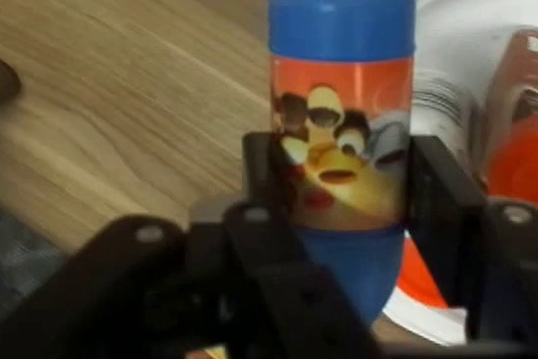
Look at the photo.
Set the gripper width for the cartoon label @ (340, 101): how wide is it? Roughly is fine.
28mm

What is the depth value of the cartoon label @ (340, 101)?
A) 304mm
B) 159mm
B)

